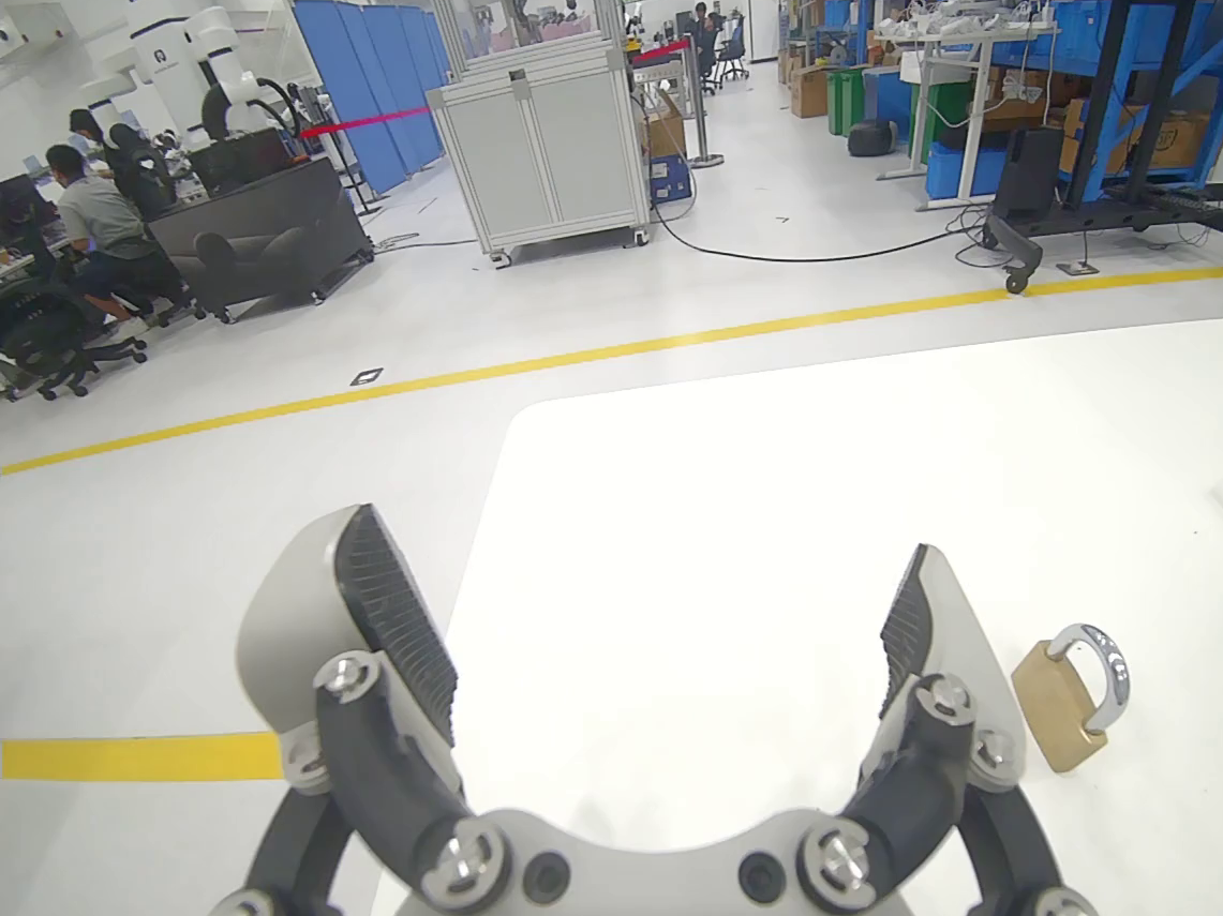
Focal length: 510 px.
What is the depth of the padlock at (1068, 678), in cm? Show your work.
True size ≈ 4.3 cm
Endpoints: (1047, 640), (1104, 744)
Size in the image = √((1104 - 1047)² + (744 - 640)²) = 119 px
Distance = focal length · true size / size in the image = 510 · 4.3 / 119 = 18.4 cm
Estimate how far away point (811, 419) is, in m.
0.39
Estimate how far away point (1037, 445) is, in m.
0.33
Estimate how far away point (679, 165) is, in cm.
333.0
